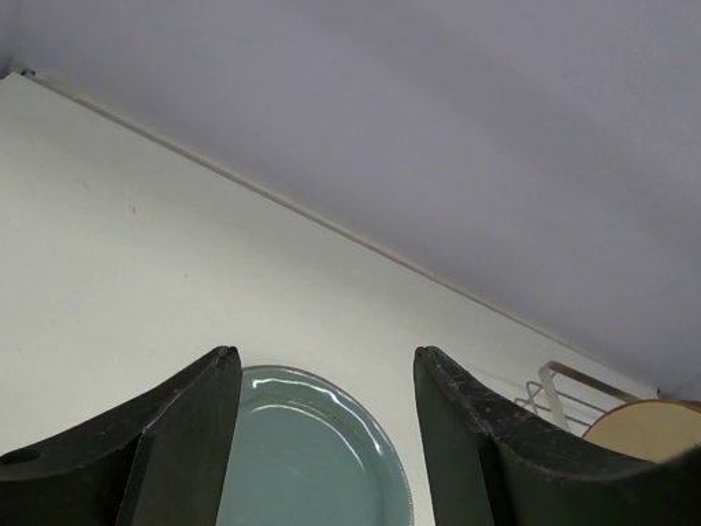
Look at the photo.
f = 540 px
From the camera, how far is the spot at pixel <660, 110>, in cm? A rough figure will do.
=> 66
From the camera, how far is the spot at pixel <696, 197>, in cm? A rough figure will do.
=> 74
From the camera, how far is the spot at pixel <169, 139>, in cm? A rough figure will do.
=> 68
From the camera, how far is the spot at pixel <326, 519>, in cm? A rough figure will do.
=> 41
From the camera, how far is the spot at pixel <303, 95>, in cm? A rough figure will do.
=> 65
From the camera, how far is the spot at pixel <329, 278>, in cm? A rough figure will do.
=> 66
